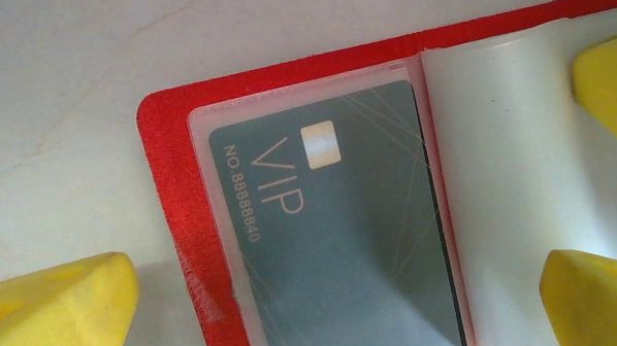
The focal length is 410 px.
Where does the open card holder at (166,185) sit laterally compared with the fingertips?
4.2 centimeters left

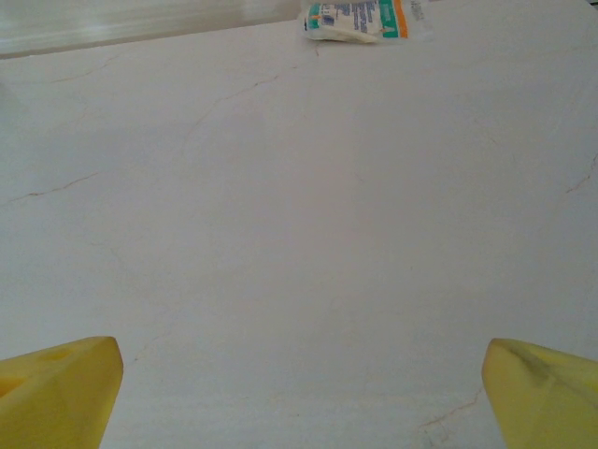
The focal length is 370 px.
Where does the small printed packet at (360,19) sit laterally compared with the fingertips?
5.5 centimeters right

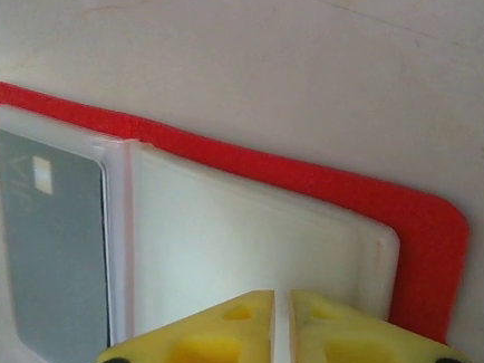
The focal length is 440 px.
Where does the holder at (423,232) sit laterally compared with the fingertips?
2.7 centimeters right

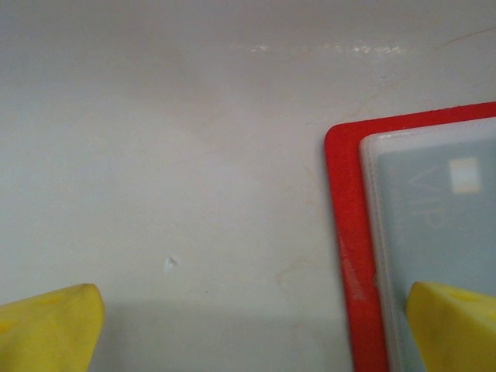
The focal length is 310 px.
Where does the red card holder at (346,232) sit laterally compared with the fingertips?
3.3 centimeters right

